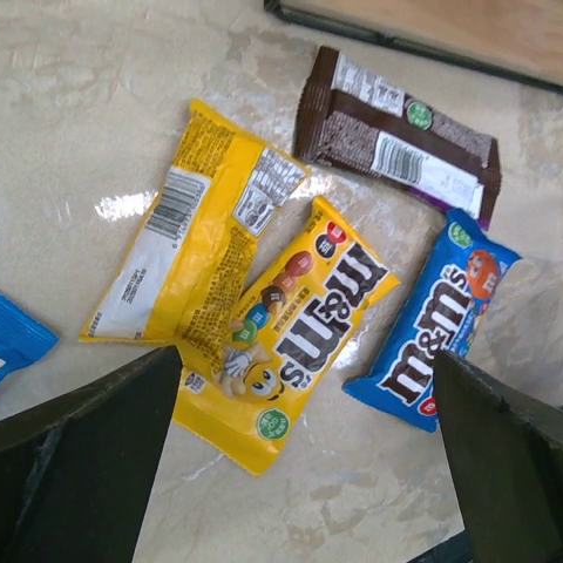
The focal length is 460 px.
(1) If the gripper sweeps from the far left of the camera view to the far right, does it pass the blue packet at (465, 269) after or before passing its current position?
1: after
2: before
Solution: 1
(2) From the camera's view, to catch the dark brown packet at (339, 126) before it topples sideways into the blue packet at (465, 269), put the support on its right or left side?
1: right
2: left
Solution: 1
